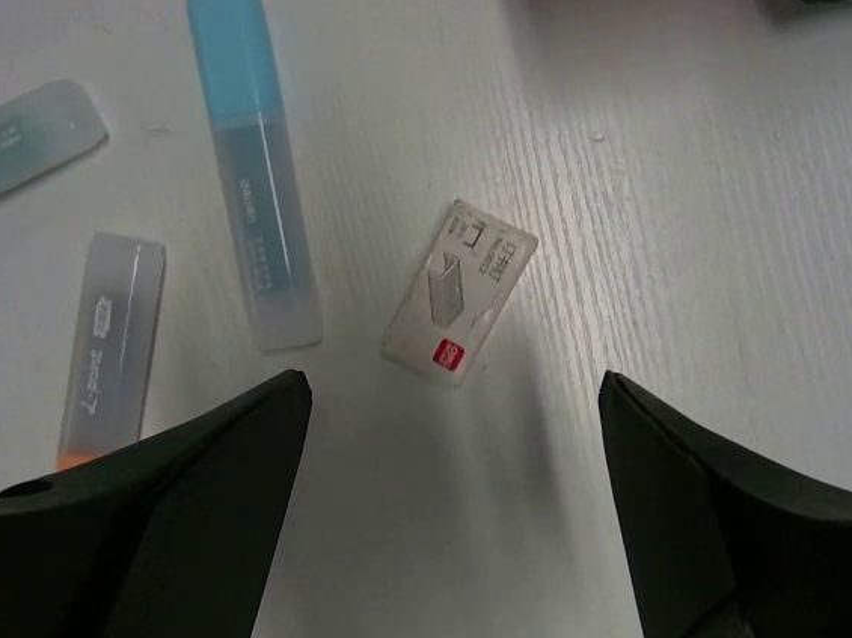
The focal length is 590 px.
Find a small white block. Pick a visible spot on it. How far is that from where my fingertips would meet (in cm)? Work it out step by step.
Where the fingertips would meet: at (453, 387), depth ≈ 14.9 cm
Small white block: at (457, 293), depth ≈ 19.1 cm
Forward = object depth - fingertip depth = 19.1 - 14.9 = 4.2 cm
Right of the fingertips ≈ 0.0 cm
Down from the fingertips ≈ -2.6 cm
Distance = sqrt(forward^2 + right^2 + down^2) = sqrt(4.2^2 + 0.0^2 + (-2.6)^2) = 4.9 cm
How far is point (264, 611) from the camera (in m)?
0.209
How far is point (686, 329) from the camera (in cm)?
20.8
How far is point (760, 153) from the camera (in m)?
0.207
